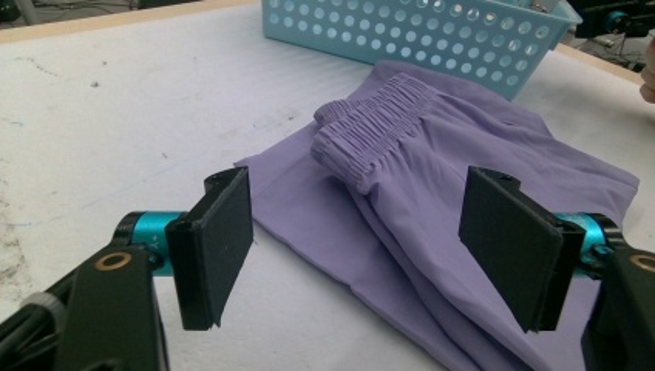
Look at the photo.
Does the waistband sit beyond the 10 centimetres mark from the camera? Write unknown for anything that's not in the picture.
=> Yes
